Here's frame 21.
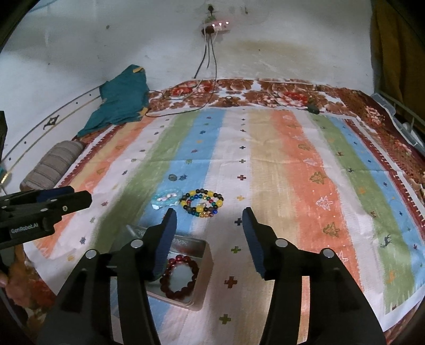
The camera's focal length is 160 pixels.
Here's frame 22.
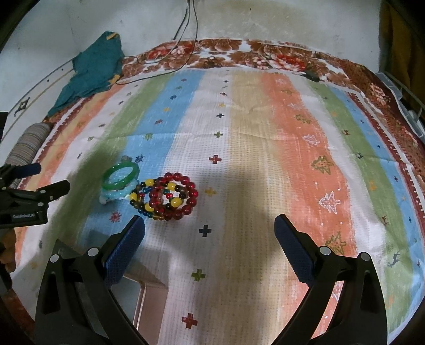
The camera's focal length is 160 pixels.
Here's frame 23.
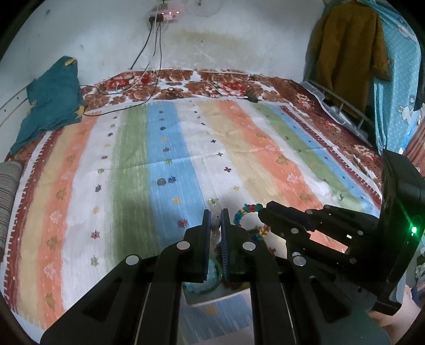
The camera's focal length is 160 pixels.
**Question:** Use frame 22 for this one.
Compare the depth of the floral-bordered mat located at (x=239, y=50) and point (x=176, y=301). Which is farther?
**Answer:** the floral-bordered mat located at (x=239, y=50)

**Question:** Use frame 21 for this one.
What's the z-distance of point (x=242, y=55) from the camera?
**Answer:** 31.2 inches

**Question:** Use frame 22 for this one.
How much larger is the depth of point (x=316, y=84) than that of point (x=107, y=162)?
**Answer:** 6.8 inches

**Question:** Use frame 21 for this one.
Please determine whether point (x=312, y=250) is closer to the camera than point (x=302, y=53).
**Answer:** yes

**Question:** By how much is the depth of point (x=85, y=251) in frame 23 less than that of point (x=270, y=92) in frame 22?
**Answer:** 7.5 inches

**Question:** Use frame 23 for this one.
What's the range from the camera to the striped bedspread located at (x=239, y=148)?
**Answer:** 19.3 inches

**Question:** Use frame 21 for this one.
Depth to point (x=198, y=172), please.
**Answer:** 16.0 inches

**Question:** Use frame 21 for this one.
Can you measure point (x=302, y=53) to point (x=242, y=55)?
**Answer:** 15.1 inches

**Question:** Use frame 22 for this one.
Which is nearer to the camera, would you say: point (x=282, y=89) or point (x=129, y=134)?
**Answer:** point (x=129, y=134)

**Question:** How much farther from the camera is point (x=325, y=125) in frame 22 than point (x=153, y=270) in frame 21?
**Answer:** 9.7 inches

